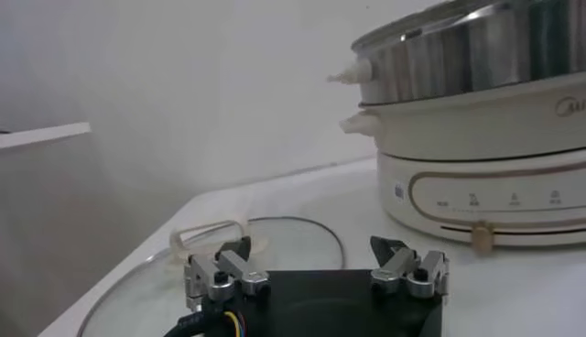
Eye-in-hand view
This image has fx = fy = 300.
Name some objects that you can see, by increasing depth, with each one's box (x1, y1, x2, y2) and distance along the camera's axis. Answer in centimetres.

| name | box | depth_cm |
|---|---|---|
| metal steamer pot | [330, 0, 586, 161] | 24.2 |
| white electric hot pot | [331, 0, 586, 249] | 24.2 |
| glass pot lid | [78, 217, 345, 337] | 33.4 |
| white shelf | [0, 123, 91, 150] | 41.3 |

